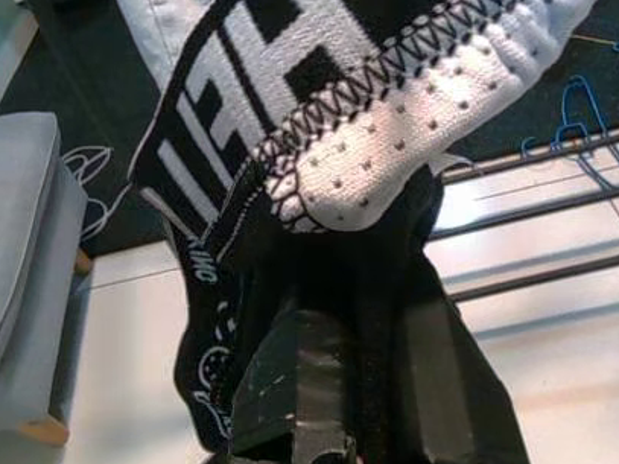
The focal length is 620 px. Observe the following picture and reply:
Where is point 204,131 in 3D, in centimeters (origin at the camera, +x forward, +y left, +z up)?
(8.6, 1.5, 1.4)

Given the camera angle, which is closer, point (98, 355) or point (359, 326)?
point (359, 326)

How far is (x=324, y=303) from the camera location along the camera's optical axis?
0.077m

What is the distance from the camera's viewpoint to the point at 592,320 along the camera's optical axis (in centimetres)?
81.0

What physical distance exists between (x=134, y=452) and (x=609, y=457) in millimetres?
587

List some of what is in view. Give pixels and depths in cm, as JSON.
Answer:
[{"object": "white-lettered waistband", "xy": [406, 5], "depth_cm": 6.8}]

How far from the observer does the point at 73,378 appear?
3.173 feet

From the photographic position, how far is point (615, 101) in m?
1.032

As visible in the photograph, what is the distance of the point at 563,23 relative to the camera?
0.070 meters

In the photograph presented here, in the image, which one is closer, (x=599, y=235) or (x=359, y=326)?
(x=359, y=326)

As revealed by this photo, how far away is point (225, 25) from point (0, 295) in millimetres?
742

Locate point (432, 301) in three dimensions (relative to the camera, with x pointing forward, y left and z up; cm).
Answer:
(7.6, -1.5, -0.8)

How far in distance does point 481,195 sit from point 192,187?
3.070 ft

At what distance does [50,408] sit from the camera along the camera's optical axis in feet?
3.088

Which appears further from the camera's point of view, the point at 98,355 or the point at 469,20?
the point at 98,355

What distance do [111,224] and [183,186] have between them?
114.8 cm

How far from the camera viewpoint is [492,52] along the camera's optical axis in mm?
68

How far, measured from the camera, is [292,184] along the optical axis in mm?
74
